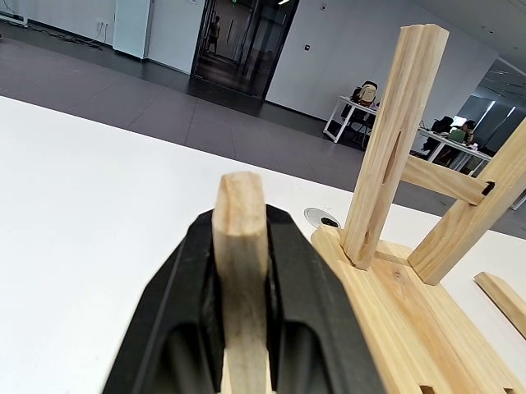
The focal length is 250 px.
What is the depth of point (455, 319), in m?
0.264
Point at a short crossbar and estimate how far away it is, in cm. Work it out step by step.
Position in the image: (242, 247)
Opposite edges: (221, 284), (264, 281)
Size in the image = sqrt((264 - 221)^2 + (284 - 281)^2) = 43 px
True size ≈ 1.1 cm
Distance from the camera = focal length * true size / size in the image = 250 * 1.1 / 43 = 6.4 cm
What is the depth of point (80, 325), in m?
0.160
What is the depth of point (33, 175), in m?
0.258
